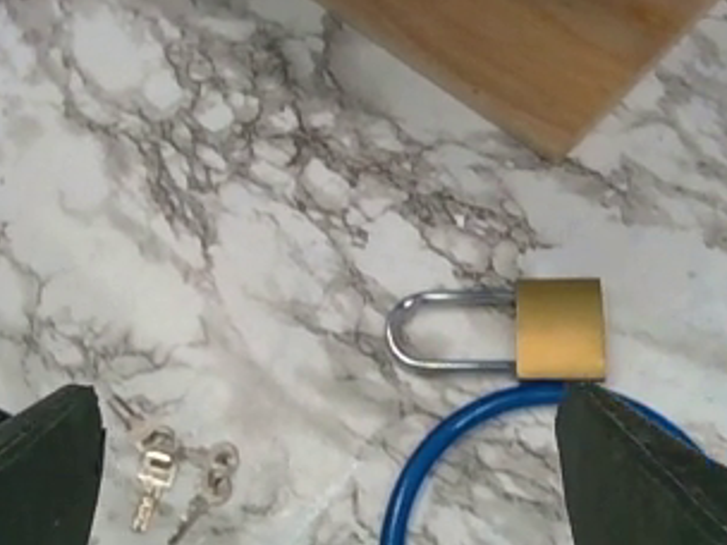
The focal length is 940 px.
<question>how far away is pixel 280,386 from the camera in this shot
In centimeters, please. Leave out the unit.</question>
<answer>50.7</answer>
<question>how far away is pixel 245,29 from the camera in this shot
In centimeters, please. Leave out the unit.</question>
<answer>62.6</answer>
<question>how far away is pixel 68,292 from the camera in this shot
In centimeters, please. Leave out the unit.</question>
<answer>55.0</answer>
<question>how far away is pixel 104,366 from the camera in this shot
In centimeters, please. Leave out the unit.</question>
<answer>52.5</answer>
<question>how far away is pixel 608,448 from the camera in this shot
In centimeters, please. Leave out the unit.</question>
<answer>11.9</answer>
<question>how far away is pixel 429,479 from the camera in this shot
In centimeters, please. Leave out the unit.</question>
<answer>47.5</answer>
